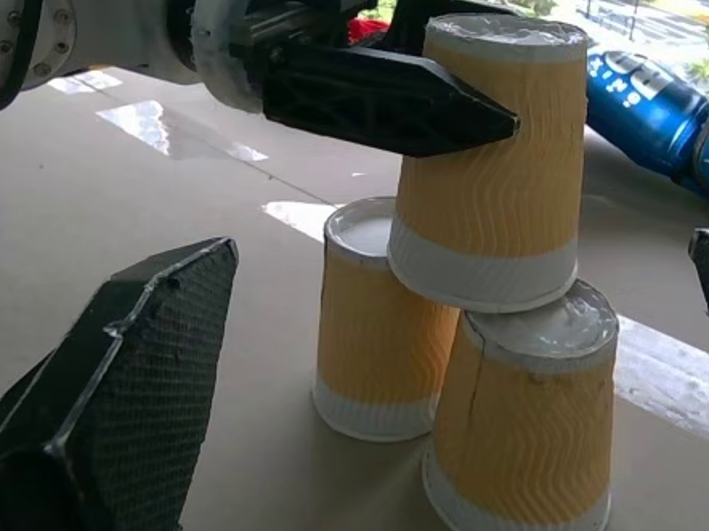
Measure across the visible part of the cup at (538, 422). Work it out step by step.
Actual span ≈ 6.0 cm
Edges: (437, 418), (611, 425)
Apparent span = sqrt((611 - 437)^2 + (425 - 418)^2) = 174 px
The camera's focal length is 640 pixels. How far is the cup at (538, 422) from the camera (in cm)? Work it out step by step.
Depth = focal length * actual span / apparent span = 640 * 6.0 / 174 = 22.1 cm
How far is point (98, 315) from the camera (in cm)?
7.1
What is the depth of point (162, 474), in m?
0.072
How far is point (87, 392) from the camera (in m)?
0.060
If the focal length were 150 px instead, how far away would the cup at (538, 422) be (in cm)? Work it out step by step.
Depth = focal length * actual span / apparent span = 150 * 6.0 / 174 = 5.2 cm
